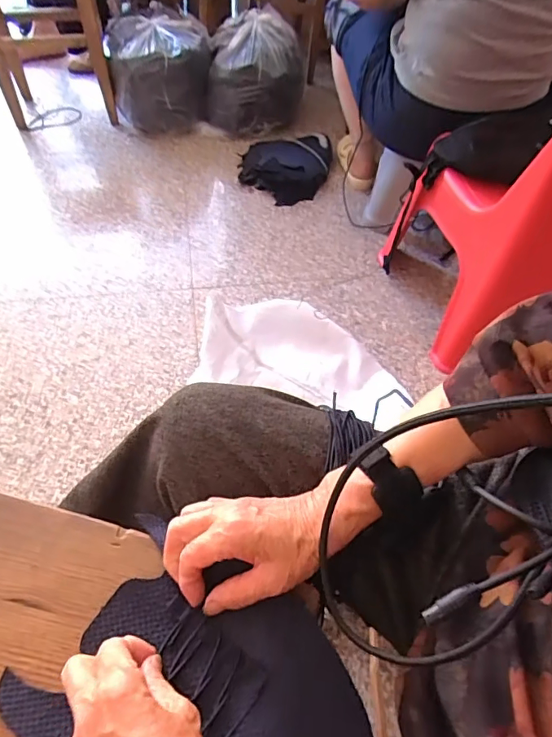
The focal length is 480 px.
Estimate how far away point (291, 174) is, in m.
1.384
